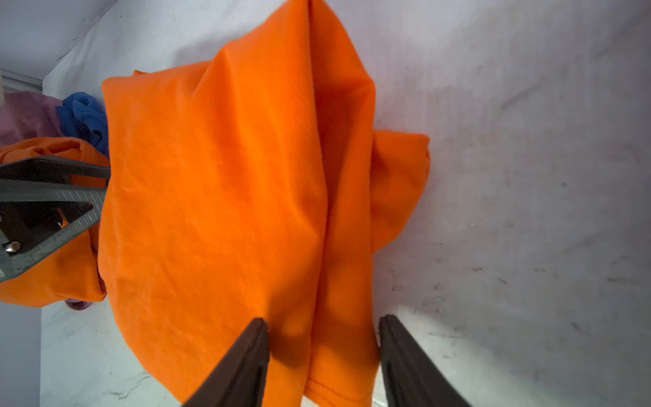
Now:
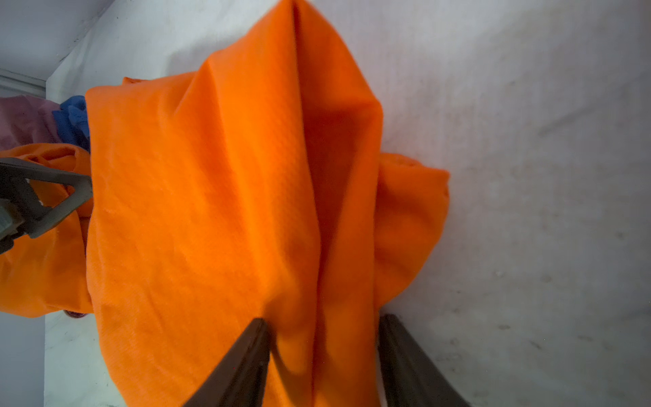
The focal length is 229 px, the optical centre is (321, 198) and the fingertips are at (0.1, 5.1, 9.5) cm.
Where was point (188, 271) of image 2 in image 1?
[198, 241]
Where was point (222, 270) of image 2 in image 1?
[230, 238]
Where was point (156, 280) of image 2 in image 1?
[170, 251]
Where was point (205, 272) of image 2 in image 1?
[215, 241]
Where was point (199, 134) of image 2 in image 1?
[214, 113]
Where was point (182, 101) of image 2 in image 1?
[200, 84]
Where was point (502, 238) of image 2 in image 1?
[474, 195]
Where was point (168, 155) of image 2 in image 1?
[185, 133]
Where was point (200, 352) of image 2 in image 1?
[210, 312]
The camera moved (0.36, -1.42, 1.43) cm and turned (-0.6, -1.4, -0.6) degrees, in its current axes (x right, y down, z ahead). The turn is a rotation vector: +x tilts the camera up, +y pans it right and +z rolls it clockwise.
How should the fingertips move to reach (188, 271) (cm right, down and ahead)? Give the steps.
In image 1: (198, 241)
Lens distortion: small
With the camera's turn undone = (198, 241) rotated by (0.6, 1.4, 0.6) degrees = (205, 237)
Parallax in y = 237 - 271 = -34 px
Pixels from centre = 237 - 198 = 39 px
Depth = (focal length × move down - pixels from centre × move ahead) / parallax = (229 × (-1.42) - 39 × 1.43) / (-34) = (-325.18 - 55.77) / (-34) = -380.95 / (-34) = 11.2 cm
Right of the camera ≈ -6.6 cm
Down from the camera ≈ 3.3 cm
From the fingertips = (right, down, depth) - fingertips = (-6.6, 3.3, 11.2) - (0.1, 5.1, 9.5) = (-6.7, -1.8, 1.7) cm
Between the fingers? no
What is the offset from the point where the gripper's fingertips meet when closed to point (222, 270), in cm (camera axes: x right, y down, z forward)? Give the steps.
In image 1: (230, 238)
Lens distortion: small
With the camera's turn undone = (230, 238) rotated by (0.6, 1.4, 0.6) degrees = (236, 234)
Parallax in y = 234 - 270 = -36 px
Pixels from centre = 234 - 198 = 36 px
Depth = (focal length × move down - pixels from centre × move ahead) / parallax = (229 × (-1.42) - 36 × 1.43) / (-36) = (-325.18 - 51.48) / (-36) = -376.66 / (-36) = 10.5 cm
Right of the camera ≈ -4.5 cm
Down from the camera ≈ 3.0 cm
From the fingertips = (right, down, depth) - fingertips = (-4.5, 3.0, 10.5) - (0.1, 5.1, 9.5) = (-4.6, -2.1, 1.0) cm
Between the fingers? no
